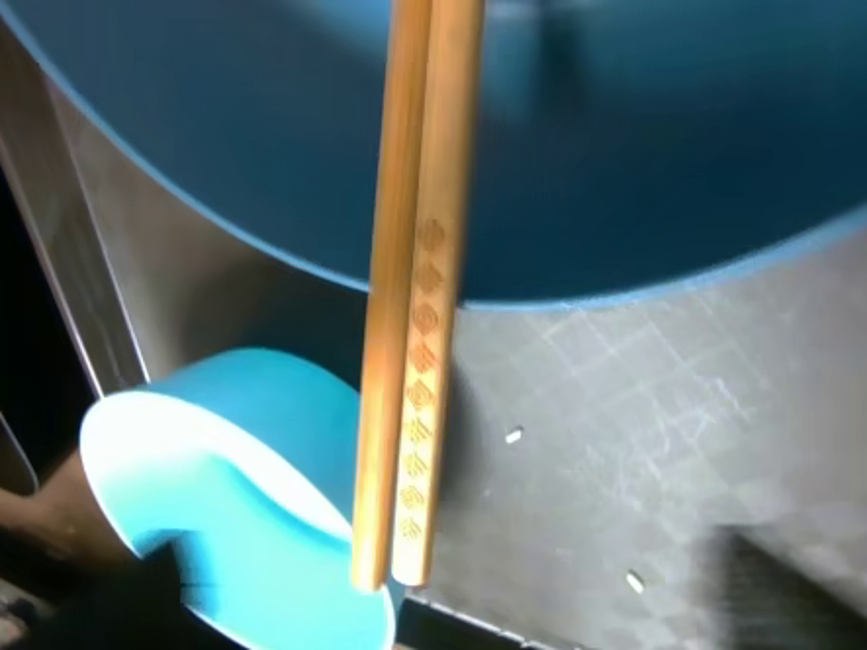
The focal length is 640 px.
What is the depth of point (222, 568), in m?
0.247
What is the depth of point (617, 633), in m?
0.215
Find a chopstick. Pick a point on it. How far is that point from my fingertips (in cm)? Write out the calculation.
Where the fingertips would meet: at (438, 582), depth ≈ 9.5 cm
Chopstick: at (410, 361), depth ≈ 11.0 cm
Forward = object depth − fingertip depth = 11.0 − 9.5 = 1.5 cm
Right of the fingertips ≈ -0.5 cm
Down from the fingertips ≈ -3.3 cm
Total distance = √(forward² + right² + down²) = √(1.5² + (-0.5)² + (-3.3)²) = 3.7 cm
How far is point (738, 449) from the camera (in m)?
0.159
